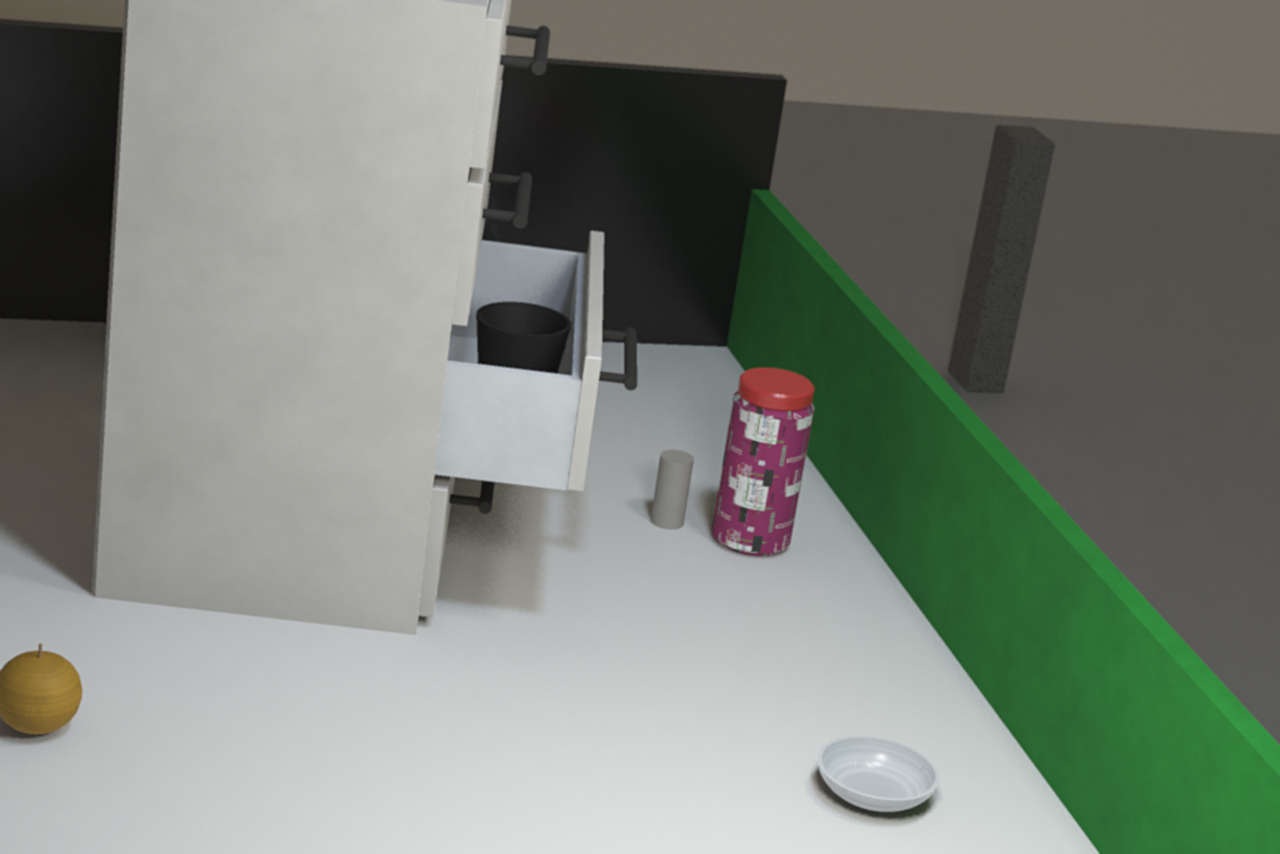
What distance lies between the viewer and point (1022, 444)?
14.992 feet

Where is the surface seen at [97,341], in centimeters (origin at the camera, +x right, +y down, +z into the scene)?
(-53.1, -8.4, 238.2)

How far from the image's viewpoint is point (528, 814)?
168.8 centimetres

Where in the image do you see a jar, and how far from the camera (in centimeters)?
(763, 461), 208.9 centimeters

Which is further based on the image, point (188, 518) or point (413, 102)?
point (188, 518)

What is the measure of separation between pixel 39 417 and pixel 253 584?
41.0 centimetres

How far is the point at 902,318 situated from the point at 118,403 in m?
3.456

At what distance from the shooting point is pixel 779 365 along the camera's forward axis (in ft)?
8.015

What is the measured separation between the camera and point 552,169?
8.137 feet

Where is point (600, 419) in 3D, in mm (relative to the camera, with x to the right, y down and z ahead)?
(-39, -7, 2372)

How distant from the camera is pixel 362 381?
1.827 meters

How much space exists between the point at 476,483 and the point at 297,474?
35.6 centimetres

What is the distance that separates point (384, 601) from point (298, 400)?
17.9cm

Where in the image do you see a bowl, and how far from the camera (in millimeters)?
(877, 773), 1797 millimeters

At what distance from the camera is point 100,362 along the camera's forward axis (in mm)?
2334

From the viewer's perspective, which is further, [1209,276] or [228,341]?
[1209,276]

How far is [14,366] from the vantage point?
2.297m

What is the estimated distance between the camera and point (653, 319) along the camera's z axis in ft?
8.450

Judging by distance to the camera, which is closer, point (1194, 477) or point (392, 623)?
point (392, 623)
